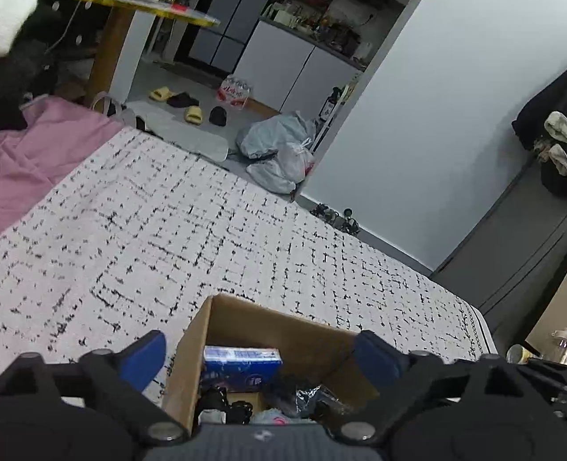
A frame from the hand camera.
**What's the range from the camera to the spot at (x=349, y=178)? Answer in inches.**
63 inches

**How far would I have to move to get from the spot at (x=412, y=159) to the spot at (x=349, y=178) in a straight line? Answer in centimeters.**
33 centimeters

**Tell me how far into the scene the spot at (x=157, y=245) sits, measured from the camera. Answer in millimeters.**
403 millimeters

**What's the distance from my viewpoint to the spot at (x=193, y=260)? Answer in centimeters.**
41 centimeters

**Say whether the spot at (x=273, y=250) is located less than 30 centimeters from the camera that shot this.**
no

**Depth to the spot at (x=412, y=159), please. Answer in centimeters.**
148 centimeters

